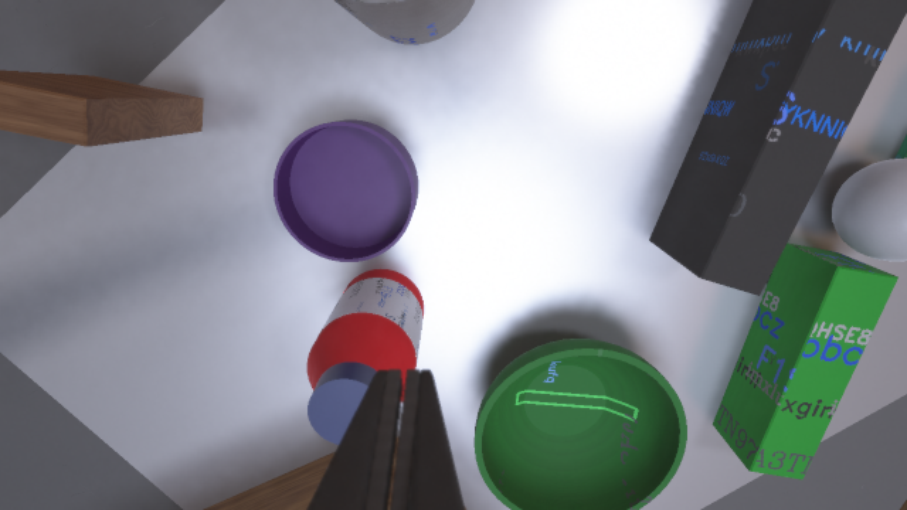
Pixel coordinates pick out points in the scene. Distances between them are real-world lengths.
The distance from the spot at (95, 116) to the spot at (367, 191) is 11.9 cm.
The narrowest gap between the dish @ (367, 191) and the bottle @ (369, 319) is 1.3 cm.
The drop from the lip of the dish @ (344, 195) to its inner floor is 2.0 cm.
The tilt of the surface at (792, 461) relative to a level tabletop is 0°.
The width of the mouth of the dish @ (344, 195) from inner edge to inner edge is 6.5 cm.
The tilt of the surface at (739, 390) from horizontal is 90°.
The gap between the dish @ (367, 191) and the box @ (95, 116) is 4.8 cm.
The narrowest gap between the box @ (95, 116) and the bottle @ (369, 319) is 11.0 cm.
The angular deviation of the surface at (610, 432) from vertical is 57°.
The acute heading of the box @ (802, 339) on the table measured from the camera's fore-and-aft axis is 9°.
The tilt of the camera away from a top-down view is 17°.
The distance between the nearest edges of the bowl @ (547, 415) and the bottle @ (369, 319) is 4.3 cm.
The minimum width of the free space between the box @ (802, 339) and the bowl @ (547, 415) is 3.8 cm.
